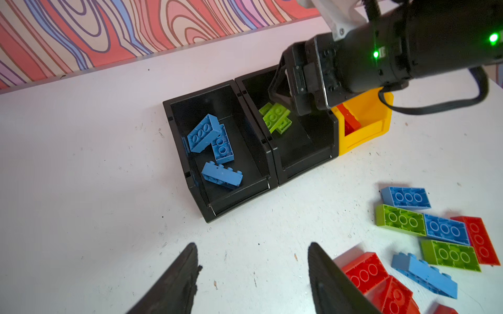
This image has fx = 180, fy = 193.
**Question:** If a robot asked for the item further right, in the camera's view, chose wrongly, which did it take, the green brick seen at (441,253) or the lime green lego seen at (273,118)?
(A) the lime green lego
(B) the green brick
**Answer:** (A) the lime green lego

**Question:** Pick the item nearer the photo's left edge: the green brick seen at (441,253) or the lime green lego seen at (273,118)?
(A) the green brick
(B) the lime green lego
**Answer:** (B) the lime green lego

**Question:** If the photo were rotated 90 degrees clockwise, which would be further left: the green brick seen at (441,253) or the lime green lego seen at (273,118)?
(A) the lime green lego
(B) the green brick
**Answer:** (B) the green brick

